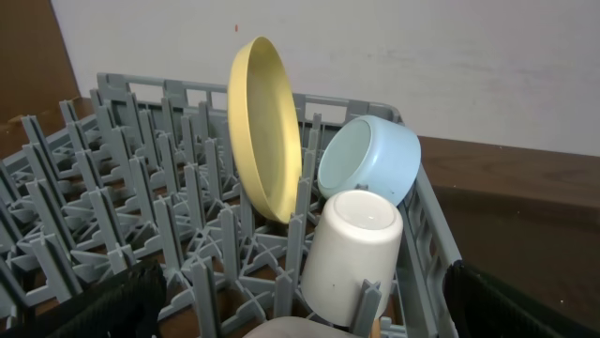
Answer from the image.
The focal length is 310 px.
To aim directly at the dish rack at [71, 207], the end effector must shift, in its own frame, down.
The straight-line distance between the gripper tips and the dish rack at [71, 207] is 35 cm.
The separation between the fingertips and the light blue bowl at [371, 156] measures 20 cm.
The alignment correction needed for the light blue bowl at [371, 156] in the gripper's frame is 6 cm right and 4 cm down.
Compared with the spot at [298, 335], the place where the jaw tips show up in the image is higher.
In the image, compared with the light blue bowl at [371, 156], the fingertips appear lower.
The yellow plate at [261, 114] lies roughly 27 cm from the fingertips.
